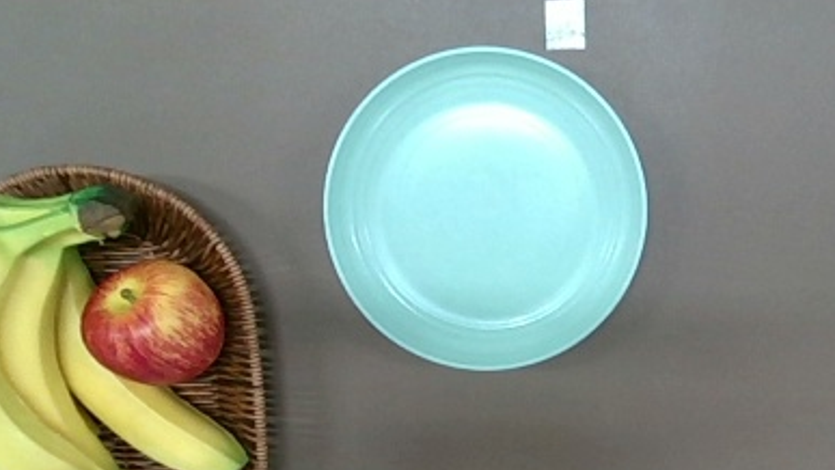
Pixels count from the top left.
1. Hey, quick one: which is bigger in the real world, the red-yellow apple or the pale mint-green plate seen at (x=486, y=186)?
pale mint-green plate
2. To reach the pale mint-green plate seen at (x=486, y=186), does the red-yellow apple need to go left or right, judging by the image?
right
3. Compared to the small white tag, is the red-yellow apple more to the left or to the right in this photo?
left
